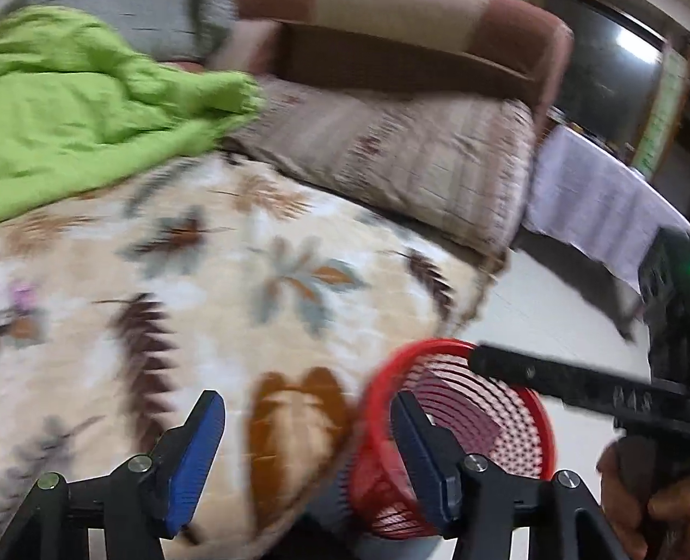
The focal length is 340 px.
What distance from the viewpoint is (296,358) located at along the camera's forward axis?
28.9 cm

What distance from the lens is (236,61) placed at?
2.529ft

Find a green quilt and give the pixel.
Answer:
(17,117)

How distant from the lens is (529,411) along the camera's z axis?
1.008 feet

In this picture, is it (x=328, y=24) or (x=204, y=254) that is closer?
(x=204, y=254)

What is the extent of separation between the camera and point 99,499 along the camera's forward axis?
0.050m

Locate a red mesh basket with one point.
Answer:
(524, 438)

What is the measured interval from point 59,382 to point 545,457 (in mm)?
457

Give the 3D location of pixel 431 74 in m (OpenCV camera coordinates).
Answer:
(0.200, -0.454, 0.622)

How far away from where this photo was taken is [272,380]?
0.264 m

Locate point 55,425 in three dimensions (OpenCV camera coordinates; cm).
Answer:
(-21.7, 10.6, 16.3)

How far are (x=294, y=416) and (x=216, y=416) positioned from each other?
0.158m

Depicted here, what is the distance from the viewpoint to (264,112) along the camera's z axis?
664 millimetres

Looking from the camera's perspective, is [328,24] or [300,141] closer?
[300,141]

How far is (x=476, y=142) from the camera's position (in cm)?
51.1

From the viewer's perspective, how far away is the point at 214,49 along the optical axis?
77.1 cm

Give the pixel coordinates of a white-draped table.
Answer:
(594, 204)

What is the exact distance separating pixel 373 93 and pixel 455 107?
235 millimetres

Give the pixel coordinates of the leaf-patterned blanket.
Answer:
(224, 285)

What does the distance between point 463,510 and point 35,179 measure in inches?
25.94

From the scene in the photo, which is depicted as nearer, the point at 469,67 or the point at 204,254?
the point at 204,254
